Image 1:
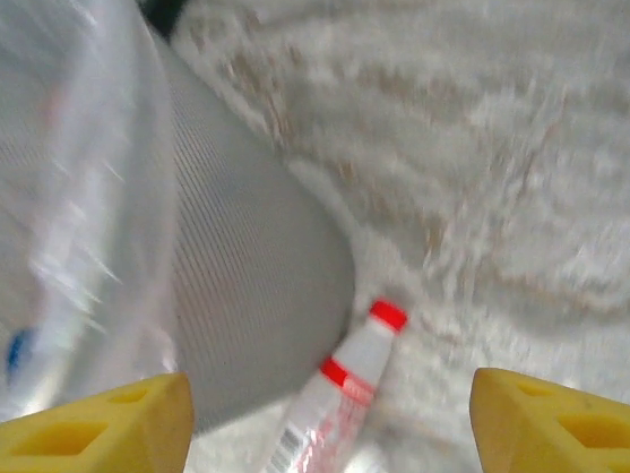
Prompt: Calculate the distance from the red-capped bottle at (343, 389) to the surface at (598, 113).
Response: approximately 11.7 inches

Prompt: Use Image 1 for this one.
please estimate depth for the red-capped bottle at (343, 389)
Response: approximately 12.7 inches

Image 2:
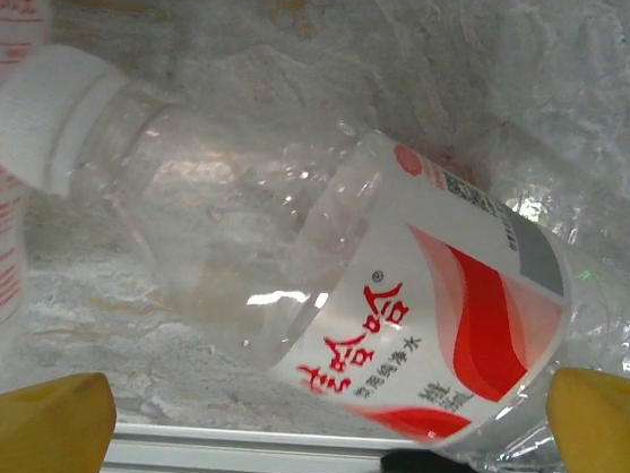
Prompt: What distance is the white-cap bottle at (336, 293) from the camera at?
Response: approximately 3.4 inches

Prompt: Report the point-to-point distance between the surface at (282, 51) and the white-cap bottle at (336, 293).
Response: approximately 2.7 inches

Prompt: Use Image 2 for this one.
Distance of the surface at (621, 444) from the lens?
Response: approximately 2.8 inches

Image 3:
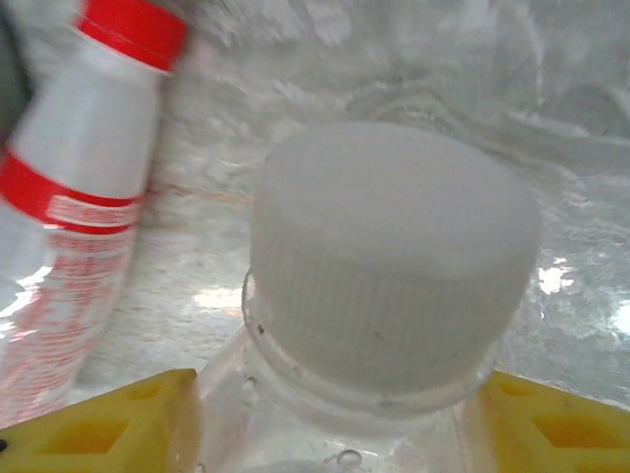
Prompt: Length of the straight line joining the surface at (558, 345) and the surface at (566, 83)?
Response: approximately 3.6 inches

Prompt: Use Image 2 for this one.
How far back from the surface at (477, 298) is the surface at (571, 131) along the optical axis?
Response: approximately 1.3 inches

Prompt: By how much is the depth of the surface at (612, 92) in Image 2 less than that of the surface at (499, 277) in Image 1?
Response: 9.1 inches

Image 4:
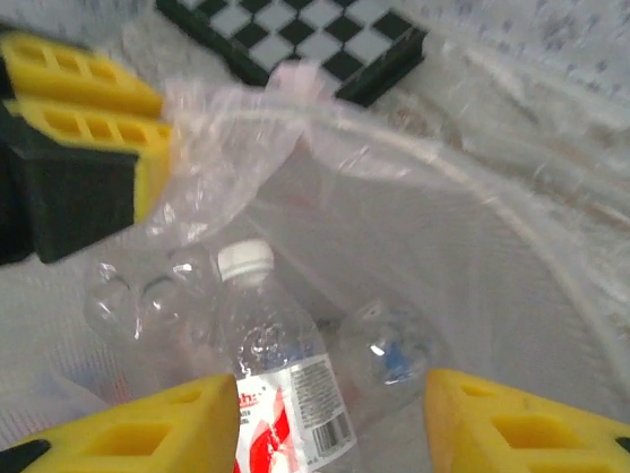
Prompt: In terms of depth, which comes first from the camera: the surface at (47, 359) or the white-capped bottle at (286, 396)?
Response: the white-capped bottle at (286, 396)

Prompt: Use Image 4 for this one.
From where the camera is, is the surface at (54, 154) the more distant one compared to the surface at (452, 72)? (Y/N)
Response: N

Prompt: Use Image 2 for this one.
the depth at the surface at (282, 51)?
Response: approximately 4.6 inches

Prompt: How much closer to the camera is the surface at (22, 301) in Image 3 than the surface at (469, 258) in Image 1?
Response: 8.2 inches

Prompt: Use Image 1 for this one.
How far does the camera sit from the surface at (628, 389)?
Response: approximately 11.8 inches

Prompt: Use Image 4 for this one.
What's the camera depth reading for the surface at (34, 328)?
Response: approximately 18.0 inches

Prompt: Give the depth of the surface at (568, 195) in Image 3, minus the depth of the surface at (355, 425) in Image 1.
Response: -7.2 inches

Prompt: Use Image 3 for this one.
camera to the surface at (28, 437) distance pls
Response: approximately 2.6 inches

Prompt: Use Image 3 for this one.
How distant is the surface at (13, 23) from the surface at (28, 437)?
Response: approximately 6.6 inches

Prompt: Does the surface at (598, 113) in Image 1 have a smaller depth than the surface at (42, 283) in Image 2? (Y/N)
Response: N

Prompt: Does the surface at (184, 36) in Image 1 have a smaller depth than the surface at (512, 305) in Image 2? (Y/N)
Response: N

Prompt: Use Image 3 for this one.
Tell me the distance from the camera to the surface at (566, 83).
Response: approximately 5.1 inches

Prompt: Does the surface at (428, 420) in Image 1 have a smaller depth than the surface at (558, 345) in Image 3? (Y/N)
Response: N

